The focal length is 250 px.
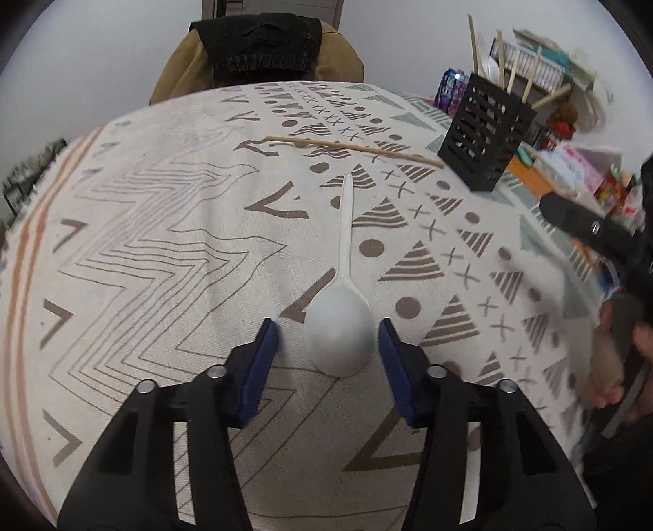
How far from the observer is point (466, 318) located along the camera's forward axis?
14.3 cm

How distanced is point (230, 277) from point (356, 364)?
84 mm

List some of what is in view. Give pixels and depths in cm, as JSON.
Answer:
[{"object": "wooden chopstick", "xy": [351, 148], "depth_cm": 23.8}, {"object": "black slotted utensil holder", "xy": [485, 130], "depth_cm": 19.8}, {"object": "white plastic spoon", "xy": [340, 323], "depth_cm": 12.7}, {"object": "patterned tablecloth", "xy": [163, 245], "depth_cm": 14.1}]

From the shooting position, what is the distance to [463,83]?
1.172 ft

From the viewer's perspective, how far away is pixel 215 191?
0.18 m

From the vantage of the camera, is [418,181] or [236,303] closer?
[236,303]

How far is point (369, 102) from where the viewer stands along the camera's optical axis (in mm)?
356

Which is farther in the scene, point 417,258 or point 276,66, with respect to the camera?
point 276,66

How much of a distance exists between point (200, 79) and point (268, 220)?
1.548 ft

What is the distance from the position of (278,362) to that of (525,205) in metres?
0.35

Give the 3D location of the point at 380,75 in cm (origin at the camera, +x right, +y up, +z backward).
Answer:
(29.4, 101.6, -107.2)

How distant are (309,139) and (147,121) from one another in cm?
25.7

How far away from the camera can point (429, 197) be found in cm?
21.3

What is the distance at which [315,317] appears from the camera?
0.13 metres

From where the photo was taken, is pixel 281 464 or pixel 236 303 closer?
pixel 281 464

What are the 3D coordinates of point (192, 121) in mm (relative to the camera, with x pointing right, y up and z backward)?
(-169, 178, -249)

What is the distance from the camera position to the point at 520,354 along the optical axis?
0.13 metres

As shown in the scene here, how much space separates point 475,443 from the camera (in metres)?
0.09
